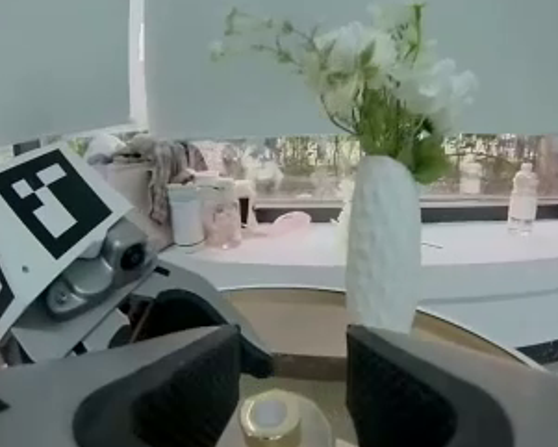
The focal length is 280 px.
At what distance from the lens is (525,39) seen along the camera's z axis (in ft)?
1.881

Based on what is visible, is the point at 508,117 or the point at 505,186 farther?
the point at 505,186

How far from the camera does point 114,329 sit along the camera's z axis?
0.149m

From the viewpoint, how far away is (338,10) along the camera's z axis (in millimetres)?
683

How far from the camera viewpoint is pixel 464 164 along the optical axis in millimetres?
956

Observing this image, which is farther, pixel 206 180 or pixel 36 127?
pixel 36 127

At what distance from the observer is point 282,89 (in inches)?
31.29

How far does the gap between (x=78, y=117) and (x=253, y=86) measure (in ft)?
2.524

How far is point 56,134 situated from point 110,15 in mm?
559

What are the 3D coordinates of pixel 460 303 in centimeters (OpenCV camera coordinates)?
(47.4, 22.1, 65.5)

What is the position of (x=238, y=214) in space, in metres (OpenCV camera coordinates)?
(-0.129, -0.028, 0.885)

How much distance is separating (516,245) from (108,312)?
3.055 ft

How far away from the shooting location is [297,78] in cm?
77.3

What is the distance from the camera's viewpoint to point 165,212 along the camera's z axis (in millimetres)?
804

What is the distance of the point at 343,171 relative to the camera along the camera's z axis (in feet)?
3.409

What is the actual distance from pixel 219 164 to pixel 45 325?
100.7cm

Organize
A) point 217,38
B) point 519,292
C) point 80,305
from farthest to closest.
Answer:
point 217,38, point 519,292, point 80,305

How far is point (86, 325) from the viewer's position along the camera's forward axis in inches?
5.43

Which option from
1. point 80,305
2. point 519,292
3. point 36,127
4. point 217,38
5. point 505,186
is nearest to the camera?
point 80,305

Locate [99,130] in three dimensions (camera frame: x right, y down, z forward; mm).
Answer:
(-722, -353, 977)

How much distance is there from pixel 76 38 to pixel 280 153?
100.1 centimetres

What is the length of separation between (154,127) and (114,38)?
0.406m

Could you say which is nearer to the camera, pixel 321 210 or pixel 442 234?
pixel 442 234
